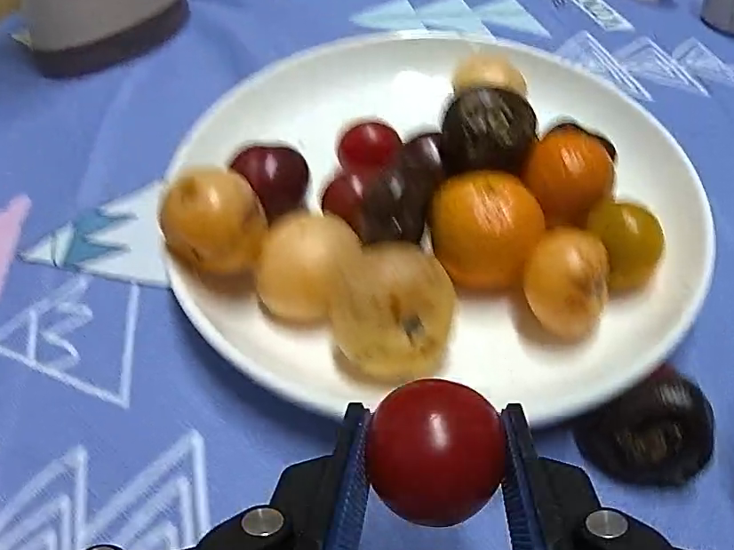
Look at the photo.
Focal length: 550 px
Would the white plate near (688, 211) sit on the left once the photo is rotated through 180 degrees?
yes

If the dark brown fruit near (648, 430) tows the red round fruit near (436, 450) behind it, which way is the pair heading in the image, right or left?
right

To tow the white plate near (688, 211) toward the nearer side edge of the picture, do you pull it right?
yes

